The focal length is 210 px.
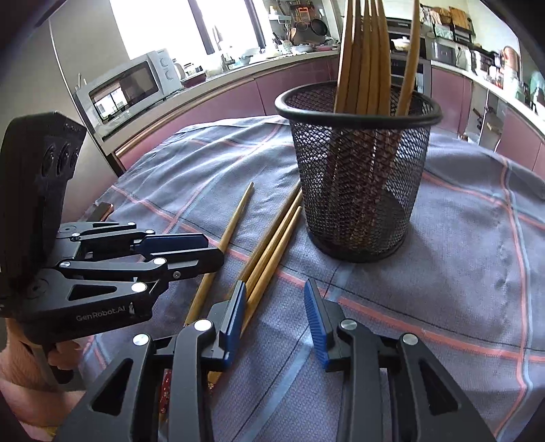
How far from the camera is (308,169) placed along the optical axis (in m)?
0.105

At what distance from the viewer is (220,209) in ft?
0.643

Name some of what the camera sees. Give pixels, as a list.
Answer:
- window (164,31)

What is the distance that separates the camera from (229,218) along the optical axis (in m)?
0.187

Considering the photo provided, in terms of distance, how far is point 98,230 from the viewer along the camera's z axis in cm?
12.2

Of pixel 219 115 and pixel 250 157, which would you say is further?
pixel 219 115

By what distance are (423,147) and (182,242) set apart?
0.168m

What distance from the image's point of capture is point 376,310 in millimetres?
107

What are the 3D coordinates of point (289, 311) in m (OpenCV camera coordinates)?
(0.009, 0.046, 0.121)

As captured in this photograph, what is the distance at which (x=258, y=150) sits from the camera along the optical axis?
0.829 feet

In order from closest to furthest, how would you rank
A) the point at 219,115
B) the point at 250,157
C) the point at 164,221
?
the point at 164,221 < the point at 250,157 < the point at 219,115

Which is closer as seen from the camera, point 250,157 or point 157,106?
point 250,157

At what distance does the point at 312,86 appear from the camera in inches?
4.37

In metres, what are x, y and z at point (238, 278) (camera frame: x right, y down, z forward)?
(-0.024, 0.030, 0.141)

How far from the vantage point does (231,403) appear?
0.296ft

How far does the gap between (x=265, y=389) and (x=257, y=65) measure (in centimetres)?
113.2

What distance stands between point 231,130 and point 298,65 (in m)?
1.166
